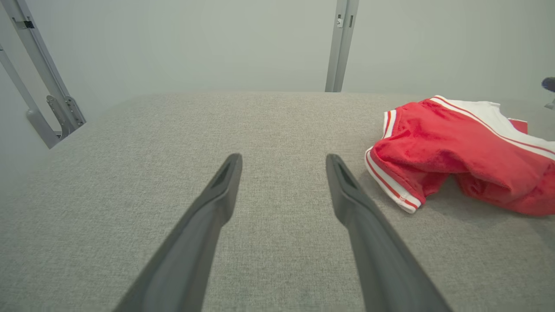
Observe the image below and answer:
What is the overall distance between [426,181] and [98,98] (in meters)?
1.057

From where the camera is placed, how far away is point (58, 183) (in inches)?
9.52

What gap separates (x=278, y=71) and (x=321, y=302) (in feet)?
2.365

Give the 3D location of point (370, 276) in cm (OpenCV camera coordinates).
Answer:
(2.9, 3.9, 6.3)

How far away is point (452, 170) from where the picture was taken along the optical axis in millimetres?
190

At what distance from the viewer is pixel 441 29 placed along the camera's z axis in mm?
690

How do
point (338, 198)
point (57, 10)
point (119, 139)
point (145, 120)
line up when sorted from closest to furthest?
point (338, 198) → point (119, 139) → point (145, 120) → point (57, 10)

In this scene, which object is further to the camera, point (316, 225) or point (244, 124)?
point (244, 124)

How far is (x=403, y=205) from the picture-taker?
0.680 ft

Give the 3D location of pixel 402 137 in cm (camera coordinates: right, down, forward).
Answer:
(13.4, -1.3, 22.2)

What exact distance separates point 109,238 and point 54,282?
0.048 metres

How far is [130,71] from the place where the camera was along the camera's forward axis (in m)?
0.744

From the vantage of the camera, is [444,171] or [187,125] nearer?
[444,171]

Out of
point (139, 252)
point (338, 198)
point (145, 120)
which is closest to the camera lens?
point (338, 198)

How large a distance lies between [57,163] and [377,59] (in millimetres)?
883

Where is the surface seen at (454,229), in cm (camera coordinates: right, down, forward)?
(17.3, 7.9, 19.8)

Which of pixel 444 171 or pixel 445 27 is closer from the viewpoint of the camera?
pixel 444 171

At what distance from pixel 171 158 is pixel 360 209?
257 millimetres

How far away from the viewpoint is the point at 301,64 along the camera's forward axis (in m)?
0.747

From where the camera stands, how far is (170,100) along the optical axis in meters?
0.430

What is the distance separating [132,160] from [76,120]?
2.820 ft

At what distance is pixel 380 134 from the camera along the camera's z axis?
1.040 ft

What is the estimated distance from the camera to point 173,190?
231mm
